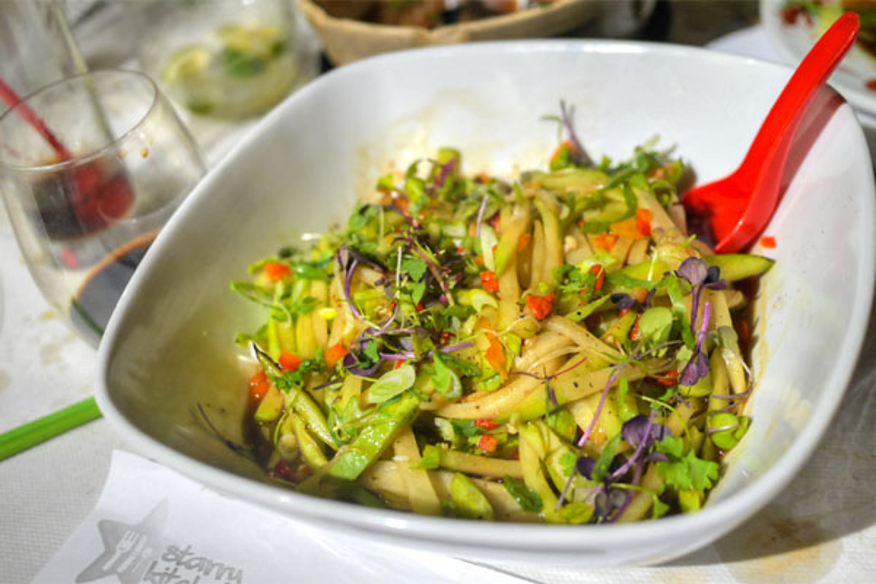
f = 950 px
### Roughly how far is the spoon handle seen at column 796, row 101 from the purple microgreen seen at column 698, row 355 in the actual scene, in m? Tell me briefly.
Straight line: 0.091 m.

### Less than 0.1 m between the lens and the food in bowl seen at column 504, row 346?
no

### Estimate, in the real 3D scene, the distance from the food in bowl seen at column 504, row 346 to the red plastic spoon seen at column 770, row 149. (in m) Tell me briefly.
Approximately 0.111 m.

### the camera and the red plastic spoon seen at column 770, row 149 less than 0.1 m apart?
no

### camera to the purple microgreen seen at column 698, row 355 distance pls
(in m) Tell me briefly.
0.293 m from the camera.

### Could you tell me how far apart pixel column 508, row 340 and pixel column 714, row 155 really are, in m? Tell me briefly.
Close to 0.119 m.

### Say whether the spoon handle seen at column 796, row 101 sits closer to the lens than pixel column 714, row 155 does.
yes

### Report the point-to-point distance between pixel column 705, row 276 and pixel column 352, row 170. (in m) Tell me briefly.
That's roughly 0.162 m.

